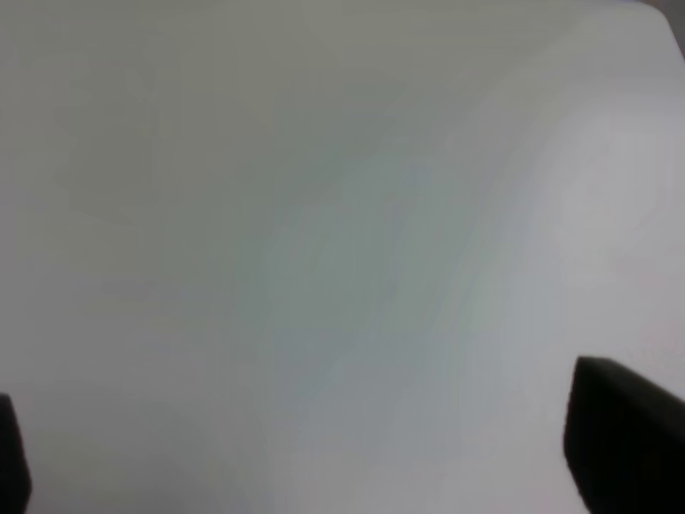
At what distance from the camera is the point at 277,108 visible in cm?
52.7

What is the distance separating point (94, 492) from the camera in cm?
35.6

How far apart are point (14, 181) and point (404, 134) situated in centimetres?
28.9

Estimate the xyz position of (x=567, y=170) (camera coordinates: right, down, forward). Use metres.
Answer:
(0.166, -0.076, 0.502)

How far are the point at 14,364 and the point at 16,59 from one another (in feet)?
0.890

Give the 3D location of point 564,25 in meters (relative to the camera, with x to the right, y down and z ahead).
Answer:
(0.194, -0.221, 0.597)

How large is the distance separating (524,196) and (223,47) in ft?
0.922

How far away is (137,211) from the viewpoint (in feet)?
1.520

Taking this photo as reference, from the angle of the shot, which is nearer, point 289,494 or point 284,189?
point 289,494

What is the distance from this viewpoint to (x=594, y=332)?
42.3cm

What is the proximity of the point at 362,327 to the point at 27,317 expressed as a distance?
0.209 m

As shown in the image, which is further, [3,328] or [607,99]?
[607,99]

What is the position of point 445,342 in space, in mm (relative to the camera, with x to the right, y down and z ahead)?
(61, 45, 416)

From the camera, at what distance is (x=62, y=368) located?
0.395 m

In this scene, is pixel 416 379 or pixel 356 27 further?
pixel 356 27

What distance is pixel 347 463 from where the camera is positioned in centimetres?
37.0

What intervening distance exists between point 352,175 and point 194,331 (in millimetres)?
168

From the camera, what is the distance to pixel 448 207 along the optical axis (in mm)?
478

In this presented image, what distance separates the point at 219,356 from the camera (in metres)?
0.404

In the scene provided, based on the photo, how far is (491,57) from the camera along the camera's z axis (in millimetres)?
571

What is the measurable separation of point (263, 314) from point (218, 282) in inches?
1.55
